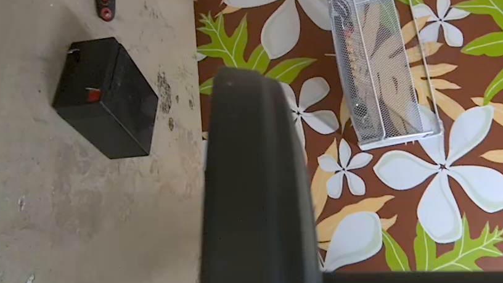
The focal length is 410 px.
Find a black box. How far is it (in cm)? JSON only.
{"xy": [106, 98], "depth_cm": 35.8}
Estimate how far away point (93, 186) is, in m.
0.41
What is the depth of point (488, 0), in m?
0.75
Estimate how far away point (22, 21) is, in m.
0.33
